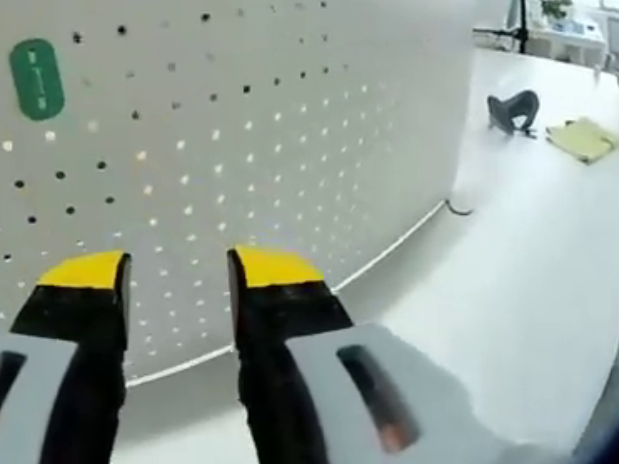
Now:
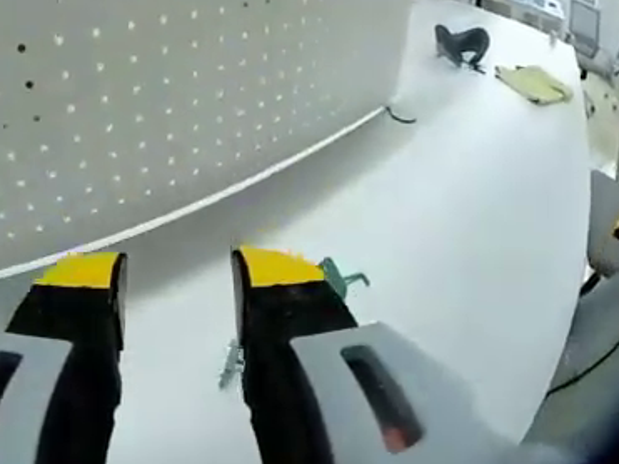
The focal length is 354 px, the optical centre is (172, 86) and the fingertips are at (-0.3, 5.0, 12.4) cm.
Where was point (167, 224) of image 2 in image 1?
[222, 355]
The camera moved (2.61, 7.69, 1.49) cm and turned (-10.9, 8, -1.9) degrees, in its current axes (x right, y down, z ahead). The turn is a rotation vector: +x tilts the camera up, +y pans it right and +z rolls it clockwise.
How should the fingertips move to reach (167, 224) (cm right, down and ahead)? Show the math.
Same point in image 1: (222, 355)
Lens distortion: too large to triangulate
Depth ≈ 33.5 cm
Right of the camera ≈ -0.5 cm
Down from the camera ≈ 13.8 cm
From the fingertips = (right, down, depth) - fingertips = (-0.5, 13.8, 33.5) - (-0.3, 5.0, 12.4) = (-0.2, 8.8, 21.1) cm
If I closed now, would that point be between the fingertips? no
